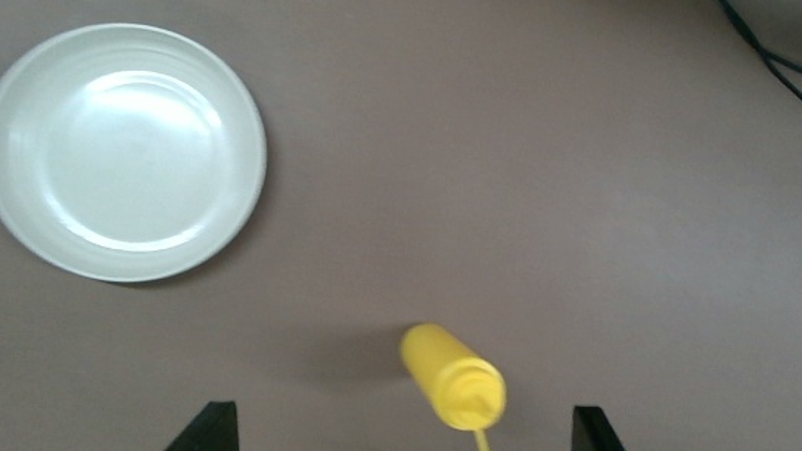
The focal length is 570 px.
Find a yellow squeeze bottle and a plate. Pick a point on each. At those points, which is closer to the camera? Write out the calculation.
Yellow squeeze bottle: pixel (462, 385), depth ≈ 36.4 cm
Plate: pixel (124, 148), depth ≈ 45.1 cm
Compare the depths: 36.4 < 45.1
Closer: yellow squeeze bottle
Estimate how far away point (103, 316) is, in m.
0.45
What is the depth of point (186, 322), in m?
0.47
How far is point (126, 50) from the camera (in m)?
0.44
